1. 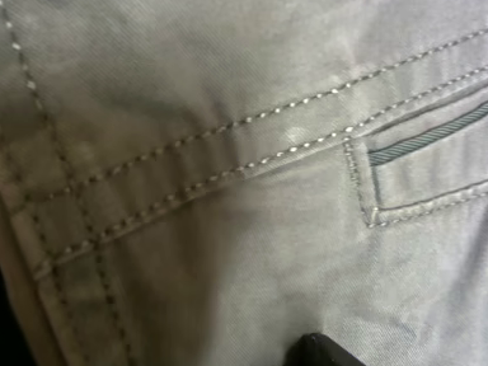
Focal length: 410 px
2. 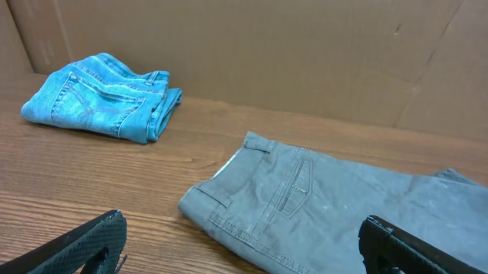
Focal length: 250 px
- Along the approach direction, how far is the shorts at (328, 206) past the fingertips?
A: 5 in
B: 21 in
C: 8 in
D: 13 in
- C
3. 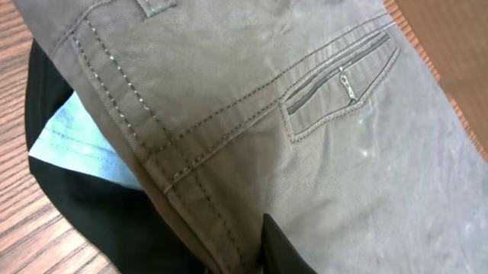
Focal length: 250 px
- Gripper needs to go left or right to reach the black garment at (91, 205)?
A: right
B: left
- B
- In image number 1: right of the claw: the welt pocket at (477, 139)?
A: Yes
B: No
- A
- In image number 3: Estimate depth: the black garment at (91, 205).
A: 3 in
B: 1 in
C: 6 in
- C
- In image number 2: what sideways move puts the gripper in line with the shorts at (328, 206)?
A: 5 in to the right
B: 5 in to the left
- A
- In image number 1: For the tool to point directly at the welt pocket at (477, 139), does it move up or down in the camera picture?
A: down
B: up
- B
